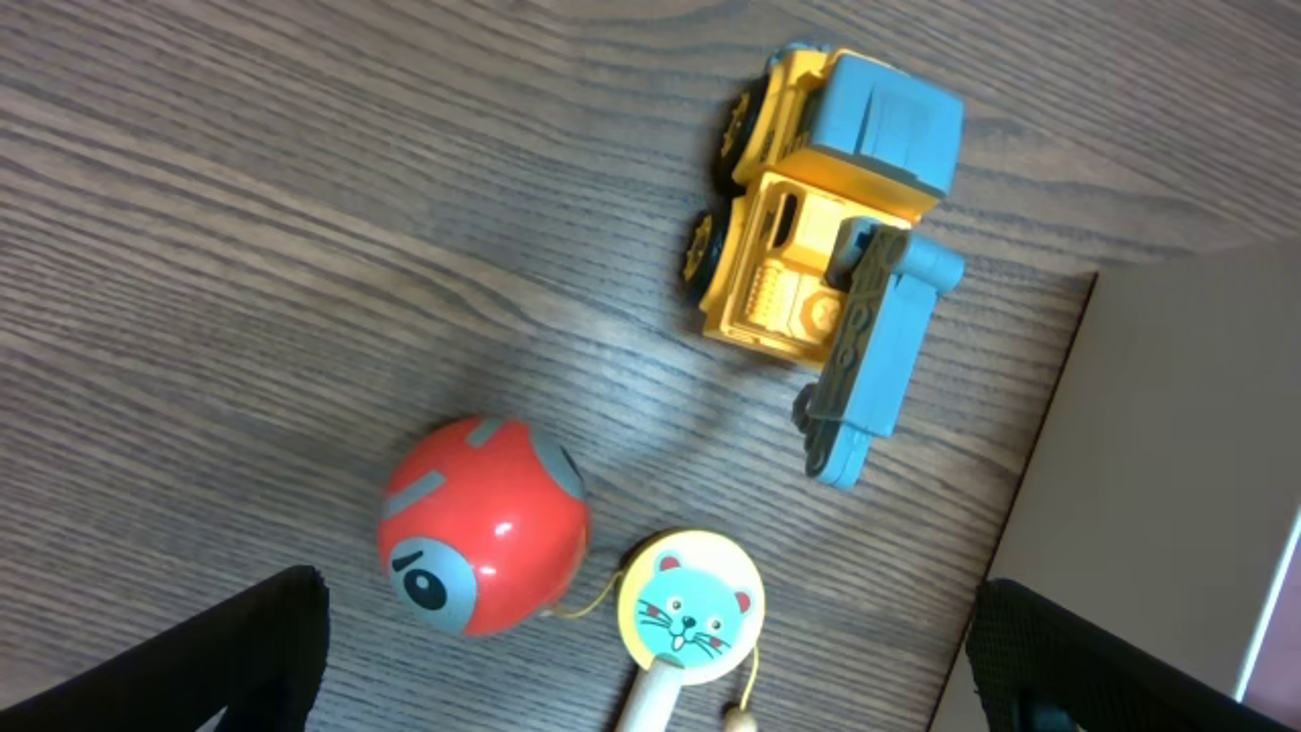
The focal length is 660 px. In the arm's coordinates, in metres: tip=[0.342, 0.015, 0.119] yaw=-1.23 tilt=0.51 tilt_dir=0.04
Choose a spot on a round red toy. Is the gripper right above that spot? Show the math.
Round red toy: pixel (484, 509)
Going straight down, the gripper lands at: (596, 496)
Offset right in the picture: about -0.029 m
Offset up in the picture: about 0.000 m
Picture right, in the arm's axes = (cos(yaw), sin(yaw)) = (cos(-1.23), sin(-1.23)) = (0.334, -0.942)
Picture up, in the arm's axes = (-sin(yaw), cos(yaw)) = (0.942, 0.334)
Move = offset right * picture right + offset up * picture up = -0.029 * (0.334, -0.942) + 0.000 * (0.942, 0.334) = (-0.010, 0.027) m
New position = tip + move = (0.342, 0.015) + (-0.010, 0.027) = (0.332, 0.042) m
Length of the move = sqrt((-0.010)^2 + 0.027^2) = 0.029 m
Lined up (within 0.02 m)? 0.029 >= 0.02, so no
